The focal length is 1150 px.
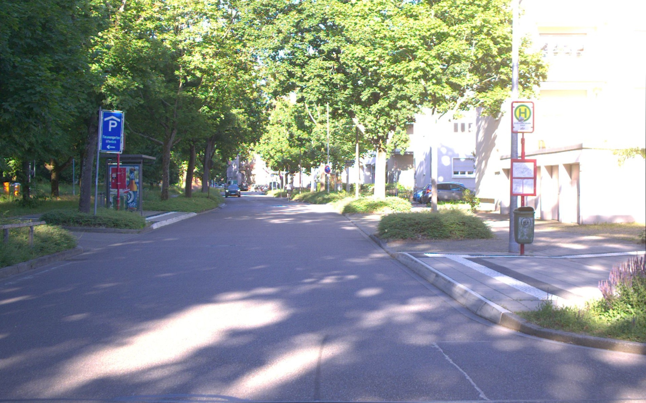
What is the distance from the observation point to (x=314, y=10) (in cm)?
5065

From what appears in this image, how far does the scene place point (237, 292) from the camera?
51.0 feet

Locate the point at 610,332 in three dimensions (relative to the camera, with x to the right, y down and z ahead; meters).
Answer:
(2.75, 1.28, 10.96)

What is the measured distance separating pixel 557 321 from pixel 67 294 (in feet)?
22.9

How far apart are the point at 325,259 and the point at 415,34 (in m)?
8.73

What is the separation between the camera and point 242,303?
1414cm

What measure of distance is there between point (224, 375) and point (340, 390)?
1.00m

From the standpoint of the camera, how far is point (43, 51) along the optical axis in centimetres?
2543

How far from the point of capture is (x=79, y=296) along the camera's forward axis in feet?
50.0

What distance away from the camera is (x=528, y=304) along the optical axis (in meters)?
13.0

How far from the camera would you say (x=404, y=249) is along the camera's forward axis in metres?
25.9

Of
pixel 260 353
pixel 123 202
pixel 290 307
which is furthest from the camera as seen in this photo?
pixel 123 202

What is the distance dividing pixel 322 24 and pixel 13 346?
42095mm

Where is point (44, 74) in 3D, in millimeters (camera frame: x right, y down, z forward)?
(-5706, -2534, 23797)

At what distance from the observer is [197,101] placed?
195 feet

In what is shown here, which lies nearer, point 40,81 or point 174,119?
point 40,81

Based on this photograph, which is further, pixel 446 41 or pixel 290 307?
pixel 446 41

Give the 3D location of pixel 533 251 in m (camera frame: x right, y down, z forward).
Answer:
(4.21, 1.06, 22.90)

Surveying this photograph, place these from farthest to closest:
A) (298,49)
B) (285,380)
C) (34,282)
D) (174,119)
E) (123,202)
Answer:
(174,119), (298,49), (123,202), (34,282), (285,380)

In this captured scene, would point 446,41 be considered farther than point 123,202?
No

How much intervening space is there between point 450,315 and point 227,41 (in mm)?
48218

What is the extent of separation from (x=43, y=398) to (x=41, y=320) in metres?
4.63

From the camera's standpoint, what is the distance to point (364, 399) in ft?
27.0
